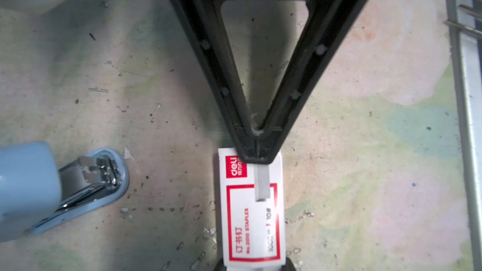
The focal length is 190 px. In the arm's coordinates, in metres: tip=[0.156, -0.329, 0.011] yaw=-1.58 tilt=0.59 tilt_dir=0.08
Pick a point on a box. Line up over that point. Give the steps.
Box: pixel (251, 219)
Where the gripper would land: (251, 266)
Offset right in the image ≈ 0.001 m
Offset up in the image ≈ 0.023 m
Image right, in the arm's axes = (cos(yaw), sin(yaw)) = (cos(-1.58), sin(-1.58)) = (-0.009, -1.000)
Image up, in the arm's axes = (-sin(yaw), cos(yaw)) = (1.000, -0.009)
Move = offset right × image right + offset up × image up = 0.001 × (-0.009, -1.000) + 0.023 × (1.000, -0.009) = (0.023, -0.001) m
New position = tip + move = (0.156, -0.329) + (0.023, -0.001) = (0.179, -0.330) m
Length of the move = √(0.023² + (-0.001)²) = 0.023 m
Already lined up (within 0.02 m)? 0.023 ≥ 0.02, so no
